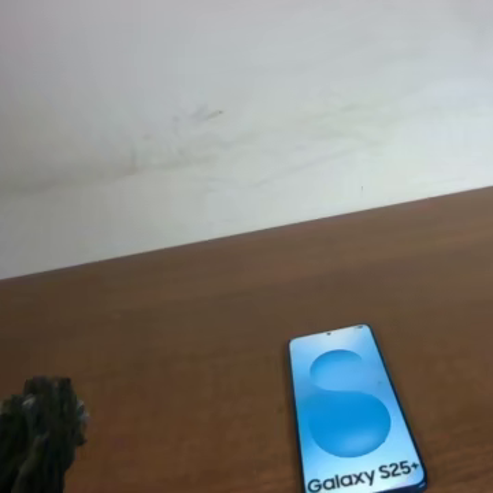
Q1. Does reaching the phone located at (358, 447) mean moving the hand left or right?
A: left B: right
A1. B

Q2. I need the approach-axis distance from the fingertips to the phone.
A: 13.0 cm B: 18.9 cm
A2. A

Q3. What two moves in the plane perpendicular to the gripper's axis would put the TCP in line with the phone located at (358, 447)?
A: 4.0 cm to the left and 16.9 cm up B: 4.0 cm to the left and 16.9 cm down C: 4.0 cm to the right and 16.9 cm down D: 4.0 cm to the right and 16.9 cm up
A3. C

